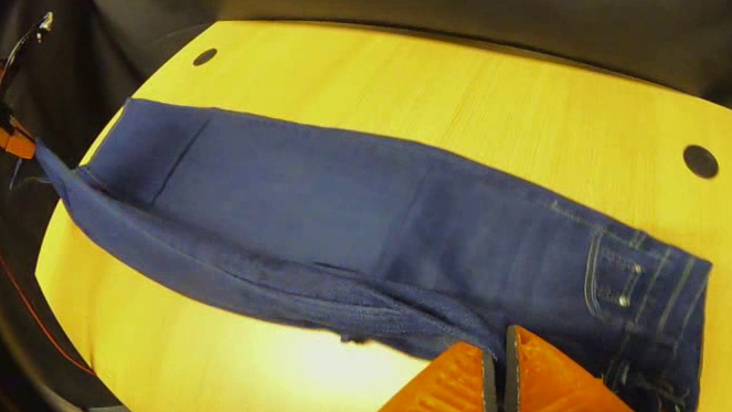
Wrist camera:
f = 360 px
Question: Say the depth of the surface at (310, 74).
(1) 48.6 centimetres
(2) 23.7 centimetres
(3) 5.6 centimetres
(4) 11.5 centimetres
Answer: 1

Question: Find the real distance, not the image one, between the table near (497, 97) and the jeans near (364, 219).
(1) 23.4 centimetres
(2) 37.7 centimetres
Answer: 1

Question: how far away is the jeans near (364, 219) from the camera in this shot
(1) 154.7 centimetres
(2) 33.3 centimetres
(3) 15.4 centimetres
(4) 71.7 centimetres
Answer: 2

Question: how about the surface at (242, 113), is it farther than 30 centimetres from the camera
(1) No
(2) Yes
Answer: 2

Question: Measure how far the surface at (698, 250) and the surface at (426, 249) are from each other.
(1) 54.6 centimetres
(2) 27.1 centimetres
(3) 110.4 centimetres
(4) 223.0 centimetres
Answer: 2

Question: Which is closer to where the photo was taken from, the surface at (401, 255) or the table near (497, 97)?
(1) the table near (497, 97)
(2) the surface at (401, 255)
Answer: 2

Question: Say the depth of the surface at (698, 250).
(1) 12.8 centimetres
(2) 22.6 centimetres
Answer: 2

Question: Please determine how far apart the surface at (242, 113) and the surface at (221, 64) are.
(1) 20.2 centimetres
(2) 42.6 centimetres
(3) 9.6 centimetres
(4) 89.8 centimetres
Answer: 1

